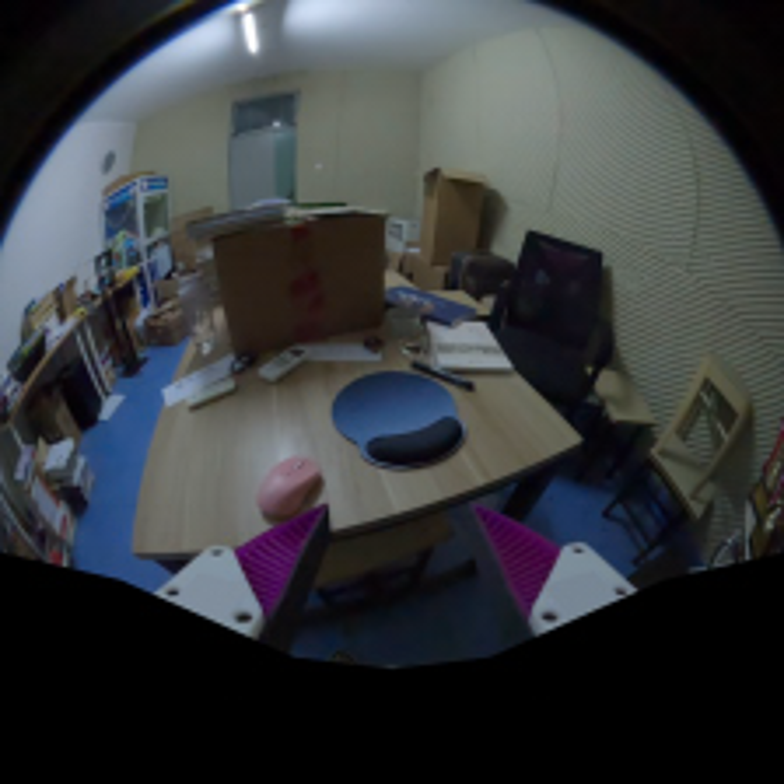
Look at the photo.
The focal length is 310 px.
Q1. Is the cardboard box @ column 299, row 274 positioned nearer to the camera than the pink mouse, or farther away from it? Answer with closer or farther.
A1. farther

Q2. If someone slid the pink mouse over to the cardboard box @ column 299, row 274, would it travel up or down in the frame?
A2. up

